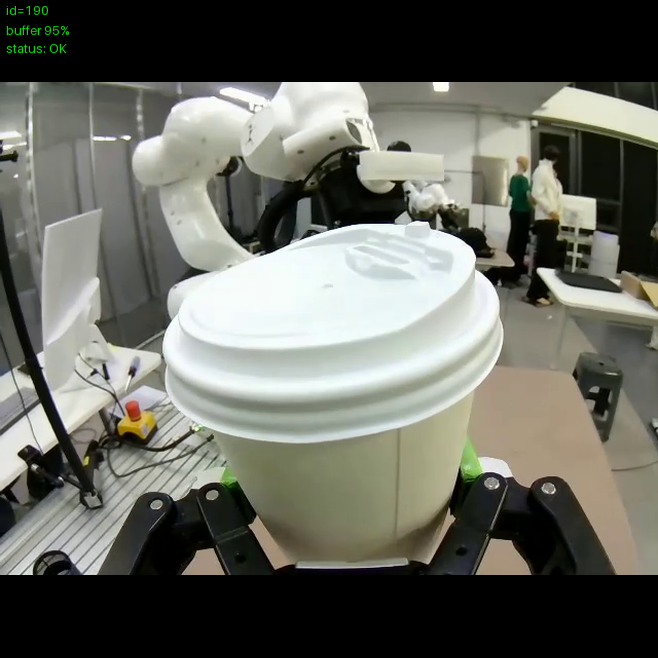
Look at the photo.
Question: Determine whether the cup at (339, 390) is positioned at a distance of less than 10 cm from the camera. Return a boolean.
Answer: true

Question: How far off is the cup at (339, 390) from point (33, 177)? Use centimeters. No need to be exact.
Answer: around 323 cm

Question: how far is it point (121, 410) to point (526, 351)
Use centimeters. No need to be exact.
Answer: around 290 cm

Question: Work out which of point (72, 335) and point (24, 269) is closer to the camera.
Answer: point (72, 335)

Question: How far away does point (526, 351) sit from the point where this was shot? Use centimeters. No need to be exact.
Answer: around 280 cm

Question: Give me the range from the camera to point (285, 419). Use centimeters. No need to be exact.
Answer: around 6 cm

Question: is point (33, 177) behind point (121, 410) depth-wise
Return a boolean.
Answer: true

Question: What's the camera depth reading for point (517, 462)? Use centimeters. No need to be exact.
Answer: around 53 cm

